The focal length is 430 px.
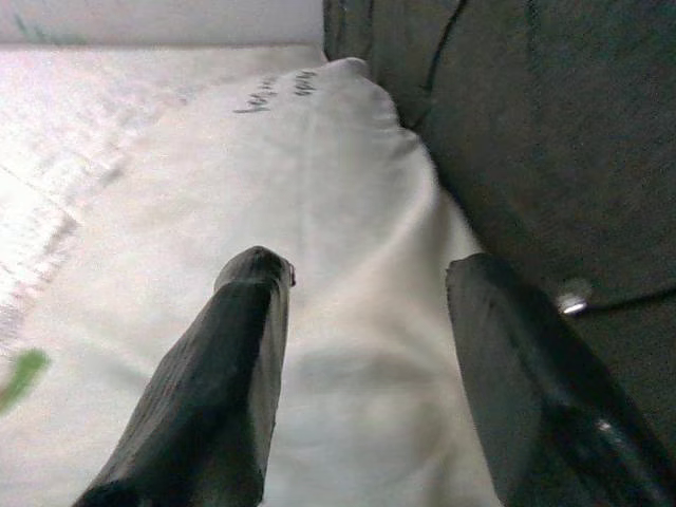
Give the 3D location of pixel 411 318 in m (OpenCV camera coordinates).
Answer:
(0.034, 0.032, 0.196)

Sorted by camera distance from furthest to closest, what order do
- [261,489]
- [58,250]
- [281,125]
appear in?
[58,250] > [281,125] > [261,489]

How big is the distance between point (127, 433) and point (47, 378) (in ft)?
0.530

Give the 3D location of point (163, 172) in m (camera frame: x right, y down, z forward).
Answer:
(-0.120, -0.052, 0.295)

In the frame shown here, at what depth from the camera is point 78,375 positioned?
0.617 ft

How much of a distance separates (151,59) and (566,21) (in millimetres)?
1127

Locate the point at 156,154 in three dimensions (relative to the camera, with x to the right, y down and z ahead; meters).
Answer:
(-0.131, -0.068, 0.310)

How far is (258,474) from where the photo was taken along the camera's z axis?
0.069 meters

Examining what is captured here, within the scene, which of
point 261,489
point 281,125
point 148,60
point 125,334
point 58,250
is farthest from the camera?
point 148,60

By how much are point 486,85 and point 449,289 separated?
21.1 cm

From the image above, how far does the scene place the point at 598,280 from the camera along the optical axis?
0.608 feet

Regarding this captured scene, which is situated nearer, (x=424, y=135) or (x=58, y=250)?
(x=424, y=135)

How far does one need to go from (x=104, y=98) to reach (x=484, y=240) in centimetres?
85.5

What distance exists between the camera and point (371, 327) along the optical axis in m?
0.185

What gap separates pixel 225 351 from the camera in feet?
0.206

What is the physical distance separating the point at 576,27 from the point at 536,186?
7.4 cm

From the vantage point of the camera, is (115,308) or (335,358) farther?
(115,308)

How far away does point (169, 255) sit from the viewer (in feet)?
0.805

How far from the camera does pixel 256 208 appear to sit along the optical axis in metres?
0.275

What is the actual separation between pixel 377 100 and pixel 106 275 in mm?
341

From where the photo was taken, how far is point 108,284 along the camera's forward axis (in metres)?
0.223

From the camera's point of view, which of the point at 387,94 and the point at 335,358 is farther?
the point at 387,94

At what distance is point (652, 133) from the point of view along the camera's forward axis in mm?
156
